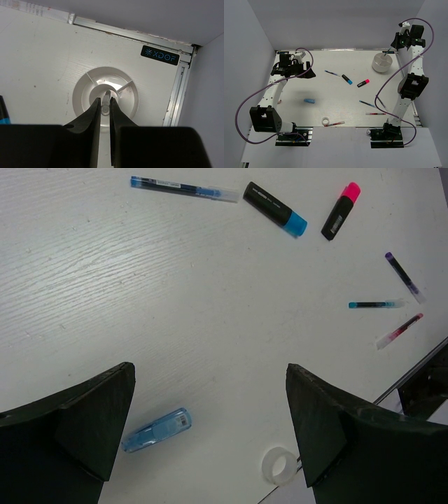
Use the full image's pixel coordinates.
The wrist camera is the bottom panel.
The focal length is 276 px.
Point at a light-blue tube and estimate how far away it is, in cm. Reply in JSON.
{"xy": [156, 430], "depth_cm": 32.6}
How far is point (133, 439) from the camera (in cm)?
31.7
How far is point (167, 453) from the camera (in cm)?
34.5
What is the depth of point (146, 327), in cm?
33.0
